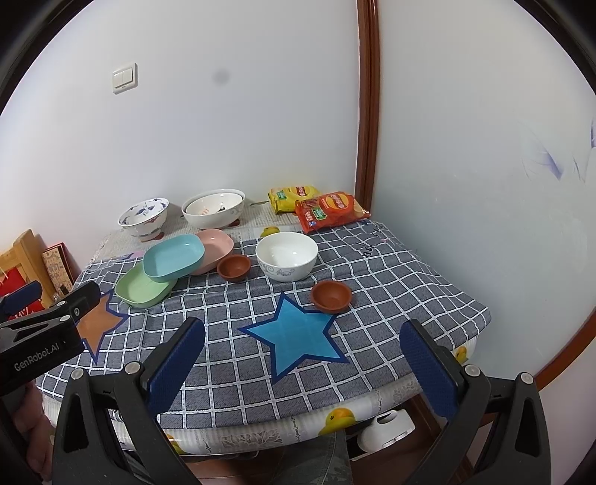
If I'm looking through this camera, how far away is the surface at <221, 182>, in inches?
It's about 28.0 inches away.
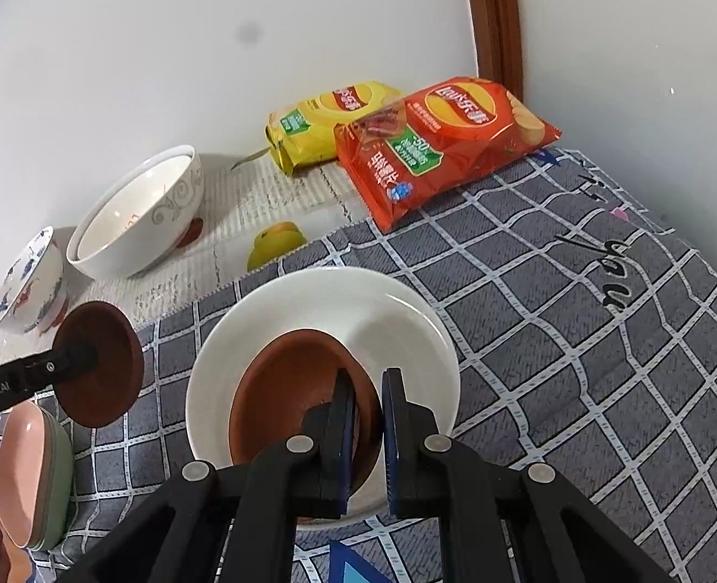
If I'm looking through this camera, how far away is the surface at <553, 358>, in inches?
It's about 5.9 inches away.
